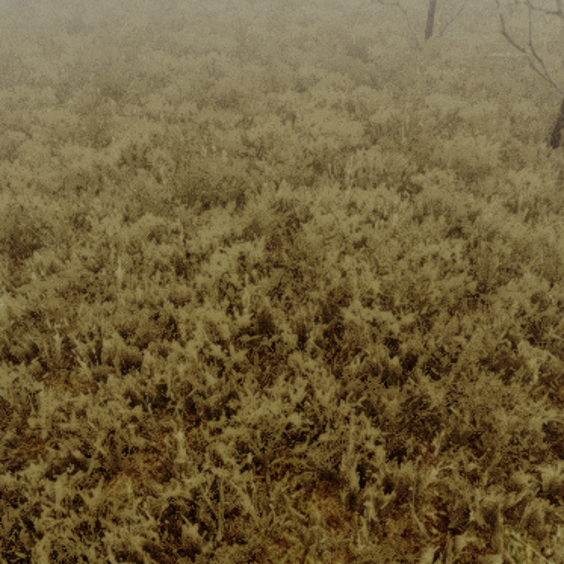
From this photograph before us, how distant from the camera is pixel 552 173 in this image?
6.24 m

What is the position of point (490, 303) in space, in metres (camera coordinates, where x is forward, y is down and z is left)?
(4.39, 0.16, -1.74)

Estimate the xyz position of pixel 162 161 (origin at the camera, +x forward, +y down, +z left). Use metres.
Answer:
(6.55, -1.71, 1.70)

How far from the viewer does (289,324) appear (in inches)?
157

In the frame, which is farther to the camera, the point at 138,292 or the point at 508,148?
the point at 508,148

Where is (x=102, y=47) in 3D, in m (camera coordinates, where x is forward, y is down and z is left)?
(10.60, -5.55, 4.25)

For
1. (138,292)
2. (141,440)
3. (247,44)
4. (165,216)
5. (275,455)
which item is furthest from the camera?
(247,44)

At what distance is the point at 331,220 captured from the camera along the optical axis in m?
4.95

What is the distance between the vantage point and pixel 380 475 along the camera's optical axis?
3.20 meters

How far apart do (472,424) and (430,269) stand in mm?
1251

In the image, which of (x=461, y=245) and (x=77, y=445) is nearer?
(x=77, y=445)

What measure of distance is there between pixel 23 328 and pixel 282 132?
13.7 ft

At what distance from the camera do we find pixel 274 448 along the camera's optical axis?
350 centimetres

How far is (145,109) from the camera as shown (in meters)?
8.06

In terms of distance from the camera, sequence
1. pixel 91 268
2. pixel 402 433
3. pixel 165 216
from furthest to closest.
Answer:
1. pixel 165 216
2. pixel 91 268
3. pixel 402 433

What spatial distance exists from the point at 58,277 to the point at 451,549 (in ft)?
13.2

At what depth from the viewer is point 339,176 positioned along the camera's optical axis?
21.9 ft

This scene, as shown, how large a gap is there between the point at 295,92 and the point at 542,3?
25.8ft

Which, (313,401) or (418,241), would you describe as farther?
(418,241)

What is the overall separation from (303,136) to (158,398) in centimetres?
488

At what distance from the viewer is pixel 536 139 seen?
7207mm

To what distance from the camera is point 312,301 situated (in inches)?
179

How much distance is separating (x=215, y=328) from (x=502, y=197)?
3.83 m
